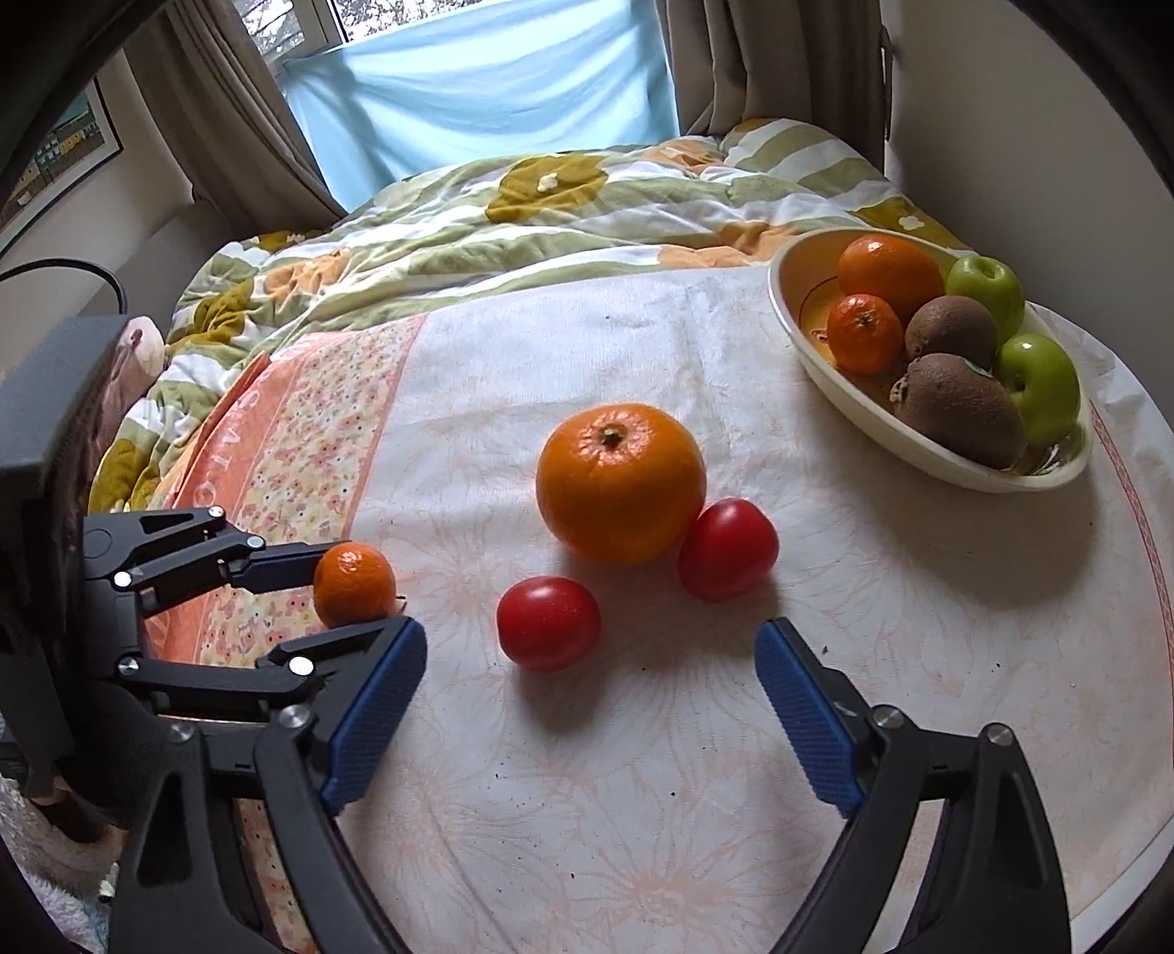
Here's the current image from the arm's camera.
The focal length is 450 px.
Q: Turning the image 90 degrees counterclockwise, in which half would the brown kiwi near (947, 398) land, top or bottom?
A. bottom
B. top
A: B
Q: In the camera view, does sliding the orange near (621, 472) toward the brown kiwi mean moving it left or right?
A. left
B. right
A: B
